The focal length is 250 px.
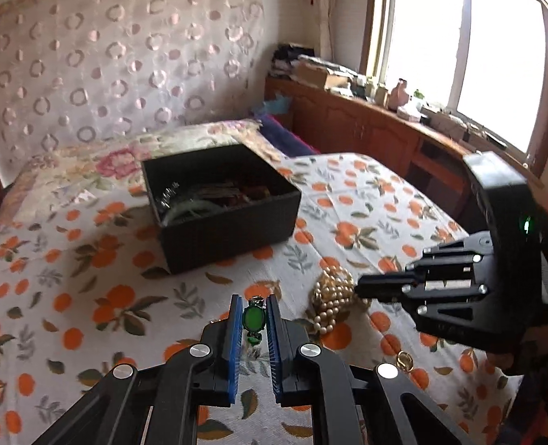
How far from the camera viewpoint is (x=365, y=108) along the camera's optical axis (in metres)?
1.354

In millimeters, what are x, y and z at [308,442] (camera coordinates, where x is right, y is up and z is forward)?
(26, -139, 112)

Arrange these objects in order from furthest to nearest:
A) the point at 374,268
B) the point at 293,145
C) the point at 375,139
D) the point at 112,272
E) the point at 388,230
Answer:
1. the point at 375,139
2. the point at 293,145
3. the point at 388,230
4. the point at 374,268
5. the point at 112,272

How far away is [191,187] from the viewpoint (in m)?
0.284

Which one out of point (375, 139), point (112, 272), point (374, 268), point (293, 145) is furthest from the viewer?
point (375, 139)

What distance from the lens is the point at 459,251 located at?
0.571 feet

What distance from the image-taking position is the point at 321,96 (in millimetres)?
1618

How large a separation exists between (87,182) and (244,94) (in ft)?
5.401

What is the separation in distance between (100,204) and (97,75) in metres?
1.817

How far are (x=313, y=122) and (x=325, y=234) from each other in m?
1.685

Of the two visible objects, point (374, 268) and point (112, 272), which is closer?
point (112, 272)

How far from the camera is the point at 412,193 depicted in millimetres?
395

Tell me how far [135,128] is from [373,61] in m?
1.995

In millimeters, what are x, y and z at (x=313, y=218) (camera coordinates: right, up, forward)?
(46, 5, 292)

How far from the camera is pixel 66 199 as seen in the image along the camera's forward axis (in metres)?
0.676

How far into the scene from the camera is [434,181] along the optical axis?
4.671ft

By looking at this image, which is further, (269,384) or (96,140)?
(96,140)

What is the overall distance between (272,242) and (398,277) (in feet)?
0.407

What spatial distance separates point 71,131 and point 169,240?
2.041m

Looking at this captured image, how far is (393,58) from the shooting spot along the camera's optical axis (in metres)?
1.516

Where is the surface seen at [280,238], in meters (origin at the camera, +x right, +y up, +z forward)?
(0.007, -0.016, 0.250)

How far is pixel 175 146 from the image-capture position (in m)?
1.067

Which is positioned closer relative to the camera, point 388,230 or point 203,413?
point 203,413
